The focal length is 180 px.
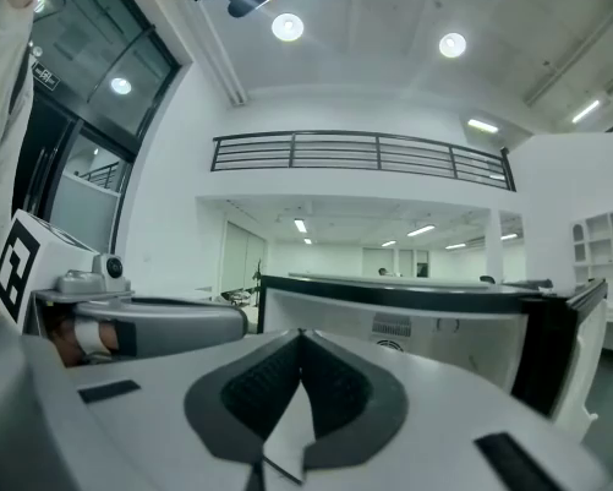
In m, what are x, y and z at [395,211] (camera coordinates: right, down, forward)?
(1.768, -0.672, 3.410)

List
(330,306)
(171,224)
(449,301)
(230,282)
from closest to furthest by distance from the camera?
(449,301) < (330,306) < (171,224) < (230,282)

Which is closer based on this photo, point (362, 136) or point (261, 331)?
point (261, 331)

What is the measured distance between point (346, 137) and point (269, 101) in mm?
1916

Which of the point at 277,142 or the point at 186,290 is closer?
the point at 186,290

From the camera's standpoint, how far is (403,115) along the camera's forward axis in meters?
2.987

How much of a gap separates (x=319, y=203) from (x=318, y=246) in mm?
3155

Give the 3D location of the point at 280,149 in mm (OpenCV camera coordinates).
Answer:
(-448, -1663, 2975)

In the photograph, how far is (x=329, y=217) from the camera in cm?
398.0

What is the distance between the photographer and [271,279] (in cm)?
32.6

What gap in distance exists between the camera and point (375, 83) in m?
2.857

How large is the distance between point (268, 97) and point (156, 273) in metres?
4.013

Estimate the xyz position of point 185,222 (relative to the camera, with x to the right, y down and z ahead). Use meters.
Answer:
(-1.982, -0.373, 2.690)

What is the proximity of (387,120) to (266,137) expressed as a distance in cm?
234.6

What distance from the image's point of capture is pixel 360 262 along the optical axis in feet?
20.722

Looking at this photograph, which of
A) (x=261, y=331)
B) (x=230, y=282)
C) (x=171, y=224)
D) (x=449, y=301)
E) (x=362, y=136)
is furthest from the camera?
(x=230, y=282)

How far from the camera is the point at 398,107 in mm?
3025

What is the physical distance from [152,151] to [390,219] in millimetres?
4420

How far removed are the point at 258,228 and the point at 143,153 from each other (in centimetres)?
387.2

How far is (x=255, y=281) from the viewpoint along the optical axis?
19.329 ft

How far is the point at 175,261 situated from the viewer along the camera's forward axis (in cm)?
252.3

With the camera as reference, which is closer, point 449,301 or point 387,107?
point 449,301

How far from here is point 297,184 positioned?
270.7 centimetres
